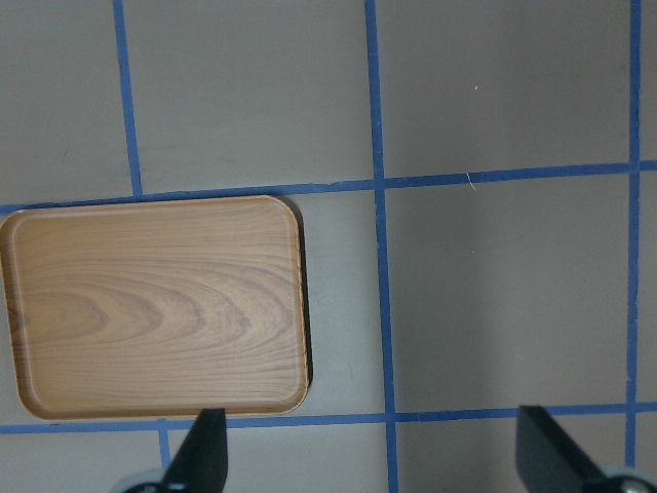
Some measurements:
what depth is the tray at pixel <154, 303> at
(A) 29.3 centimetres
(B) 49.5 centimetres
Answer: (B)
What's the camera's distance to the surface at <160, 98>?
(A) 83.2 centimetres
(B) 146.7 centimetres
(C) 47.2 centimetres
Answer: (C)
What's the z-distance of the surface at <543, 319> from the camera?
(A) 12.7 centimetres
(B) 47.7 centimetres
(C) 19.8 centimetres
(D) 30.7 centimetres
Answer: (B)
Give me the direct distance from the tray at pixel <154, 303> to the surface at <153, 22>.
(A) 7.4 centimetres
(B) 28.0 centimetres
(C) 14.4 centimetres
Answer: (B)
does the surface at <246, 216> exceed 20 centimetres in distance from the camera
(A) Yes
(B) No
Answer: (A)
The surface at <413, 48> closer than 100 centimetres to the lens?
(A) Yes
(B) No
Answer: (A)
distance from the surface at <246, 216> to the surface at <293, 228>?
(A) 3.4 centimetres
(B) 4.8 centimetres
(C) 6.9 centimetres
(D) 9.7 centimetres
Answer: (B)
